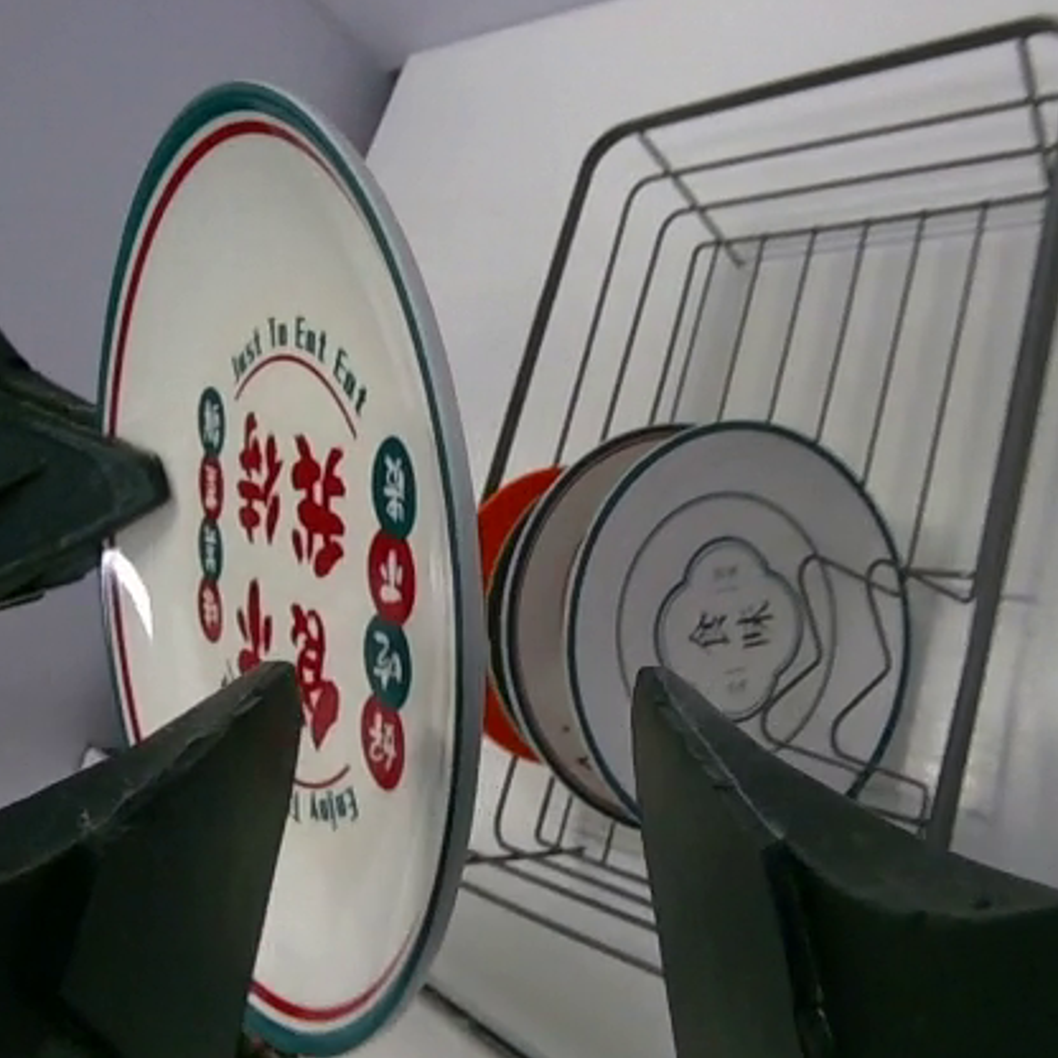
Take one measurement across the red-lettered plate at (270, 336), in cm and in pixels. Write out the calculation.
True size ≈ 16.6 cm
Opposite edges: (287, 97), (299, 1053)
Size in pixels = √((299 − 287)² + (1053 − 97)²) = 956 px
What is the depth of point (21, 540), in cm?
26.7
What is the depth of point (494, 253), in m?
0.75
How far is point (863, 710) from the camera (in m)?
0.46
